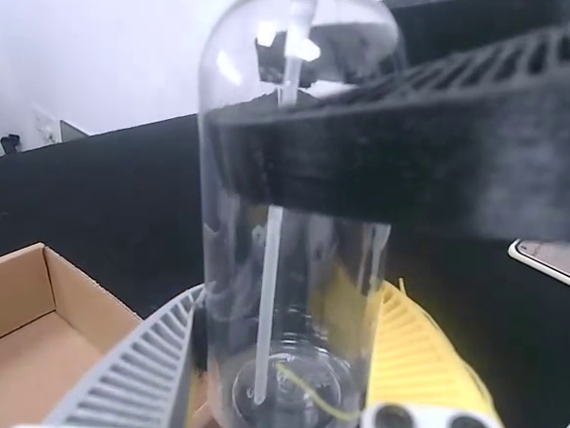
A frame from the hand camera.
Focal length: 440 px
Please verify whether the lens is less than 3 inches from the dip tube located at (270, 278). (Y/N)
N
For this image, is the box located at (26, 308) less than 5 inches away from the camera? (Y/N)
N
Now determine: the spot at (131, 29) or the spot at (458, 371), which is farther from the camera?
The spot at (131, 29) is further away.
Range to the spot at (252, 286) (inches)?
About 4.0 inches.
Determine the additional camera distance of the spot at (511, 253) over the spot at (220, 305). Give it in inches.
Depth difference is 13.4 inches.
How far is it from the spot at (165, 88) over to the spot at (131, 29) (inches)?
5.7 inches or so.
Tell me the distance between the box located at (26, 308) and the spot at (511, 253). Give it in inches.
About 16.7 inches, straight-line.
